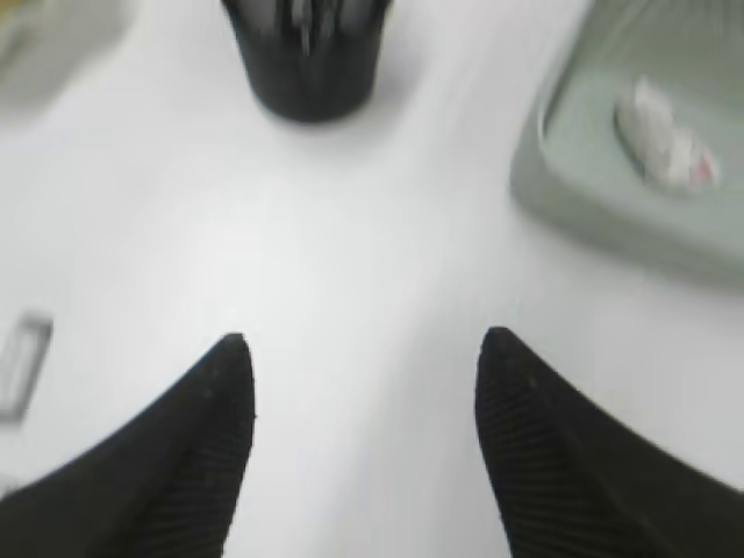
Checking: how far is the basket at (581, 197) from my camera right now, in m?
0.259m, roughly.
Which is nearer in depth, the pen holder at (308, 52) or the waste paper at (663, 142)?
the pen holder
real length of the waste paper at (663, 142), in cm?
About 7.1cm.
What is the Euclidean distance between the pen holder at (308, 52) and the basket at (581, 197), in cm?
Roughly 14.2cm in a straight line.
